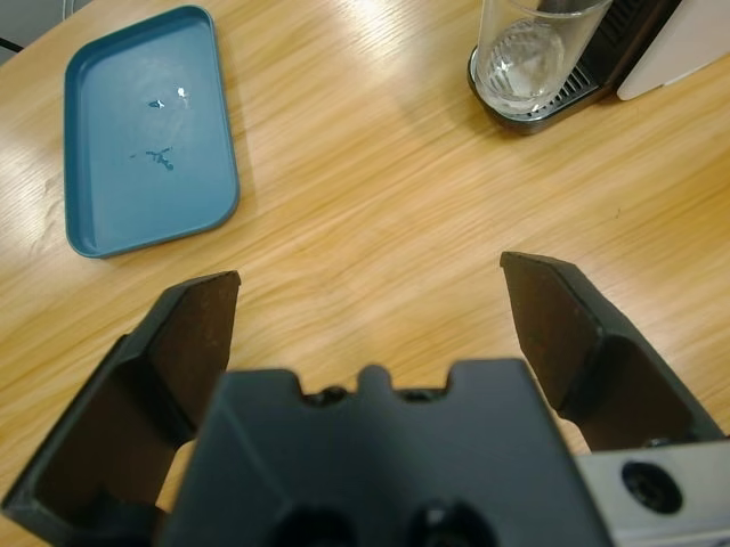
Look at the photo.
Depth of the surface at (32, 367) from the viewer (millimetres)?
304 millimetres.
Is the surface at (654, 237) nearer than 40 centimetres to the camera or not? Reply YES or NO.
YES.
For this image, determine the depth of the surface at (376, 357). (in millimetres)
266 millimetres.
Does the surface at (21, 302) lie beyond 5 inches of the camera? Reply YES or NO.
YES.
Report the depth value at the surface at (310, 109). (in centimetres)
30 centimetres.
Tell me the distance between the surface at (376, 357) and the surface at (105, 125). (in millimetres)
350 millimetres.
